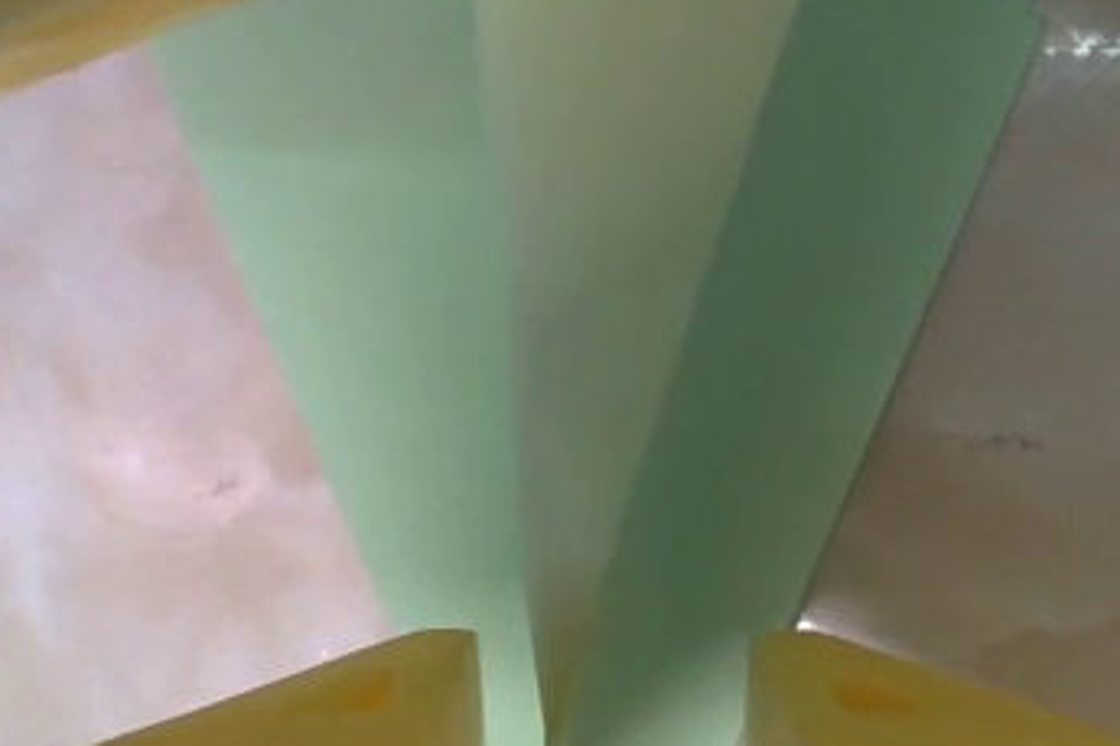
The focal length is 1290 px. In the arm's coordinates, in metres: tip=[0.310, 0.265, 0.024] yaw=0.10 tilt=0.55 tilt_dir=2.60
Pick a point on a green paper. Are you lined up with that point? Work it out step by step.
Green paper: at (910, 47)
Spot straight below the gripper: (697, 609)
Offset right in the picture ≈ 0.017 m
Offset up in the picture ≈ 0.047 m
Picture right, in the arm's axes = (cos(yaw), sin(yaw)) = (cos(0.10), sin(0.10)) = (0.995, 0.100)
Picture up, in the arm's axes = (-sin(yaw), cos(yaw)) = (-0.100, 0.995)
Move = offset right × picture right + offset up × picture up = 0.017 × (0.995, 0.100) + 0.047 × (-0.100, 0.995) = (0.012, 0.048) m
Target = tip + move = (0.310, 0.265) + (0.012, 0.048) = (0.322, 0.313) m
Length of the move = √(0.012² + 0.048²) = 0.049 m
Lined up (within 0.02 m)? 0.049 ≥ 0.02, so no
